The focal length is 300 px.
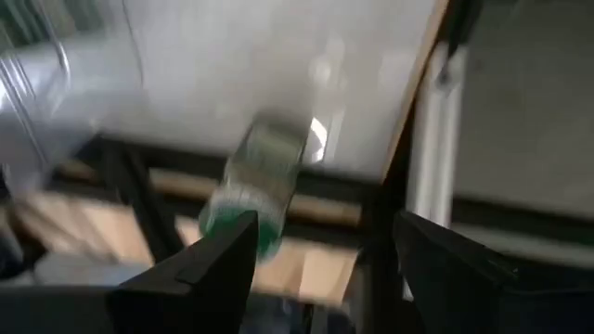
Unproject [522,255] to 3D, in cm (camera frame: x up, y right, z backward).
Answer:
(-7.5, 19.5, -26.0)

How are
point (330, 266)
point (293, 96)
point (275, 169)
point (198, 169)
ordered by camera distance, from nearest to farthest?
point (275, 169) < point (293, 96) < point (198, 169) < point (330, 266)

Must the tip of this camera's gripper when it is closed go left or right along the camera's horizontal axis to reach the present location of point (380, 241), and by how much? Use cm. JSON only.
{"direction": "right", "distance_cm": 4.3}

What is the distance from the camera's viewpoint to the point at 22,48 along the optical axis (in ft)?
0.489

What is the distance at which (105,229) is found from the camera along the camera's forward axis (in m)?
0.332

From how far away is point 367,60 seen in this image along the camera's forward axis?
0.194 m

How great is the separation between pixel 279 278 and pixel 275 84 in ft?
0.720

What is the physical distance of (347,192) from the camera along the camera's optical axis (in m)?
0.238

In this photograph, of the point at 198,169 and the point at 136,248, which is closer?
the point at 198,169

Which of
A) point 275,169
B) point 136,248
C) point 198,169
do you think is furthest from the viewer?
point 136,248

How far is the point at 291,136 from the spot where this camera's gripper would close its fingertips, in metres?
0.118

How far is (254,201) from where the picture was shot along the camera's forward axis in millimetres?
153

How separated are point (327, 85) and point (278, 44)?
4.2 cm

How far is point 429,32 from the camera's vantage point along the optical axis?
180 mm

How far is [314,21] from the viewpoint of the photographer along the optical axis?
18.4 cm

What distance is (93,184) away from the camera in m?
0.267

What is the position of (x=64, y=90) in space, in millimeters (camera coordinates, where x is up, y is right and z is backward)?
(49, -146, -184)

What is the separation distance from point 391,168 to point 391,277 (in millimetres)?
89

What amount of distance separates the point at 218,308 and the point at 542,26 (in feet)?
0.729

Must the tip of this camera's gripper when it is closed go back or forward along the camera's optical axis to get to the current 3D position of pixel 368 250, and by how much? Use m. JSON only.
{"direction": "forward", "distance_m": 0.084}

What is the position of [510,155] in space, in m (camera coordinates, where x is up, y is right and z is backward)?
(0.011, 0.157, -0.223)

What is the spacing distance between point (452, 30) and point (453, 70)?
24mm

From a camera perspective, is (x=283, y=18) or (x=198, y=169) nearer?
(x=283, y=18)

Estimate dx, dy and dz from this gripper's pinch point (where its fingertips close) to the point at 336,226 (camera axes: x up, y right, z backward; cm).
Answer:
(-3.1, 2.2, -15.4)

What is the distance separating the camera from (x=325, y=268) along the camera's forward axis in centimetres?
30.7

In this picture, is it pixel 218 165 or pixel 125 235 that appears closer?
pixel 218 165

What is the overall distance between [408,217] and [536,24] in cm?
16.1
